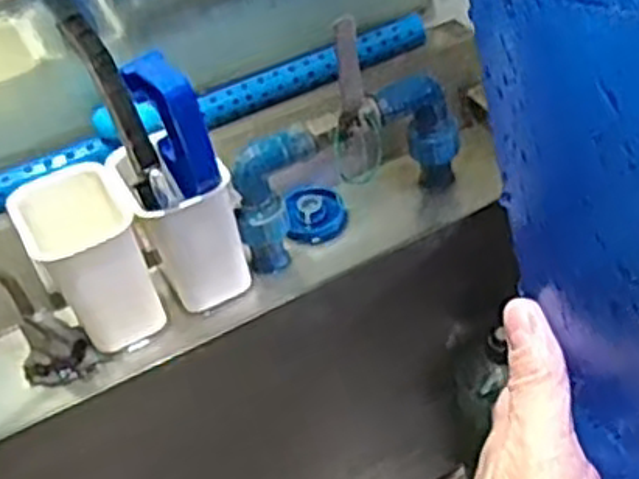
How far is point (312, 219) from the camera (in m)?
0.76
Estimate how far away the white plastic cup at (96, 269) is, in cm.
66.0
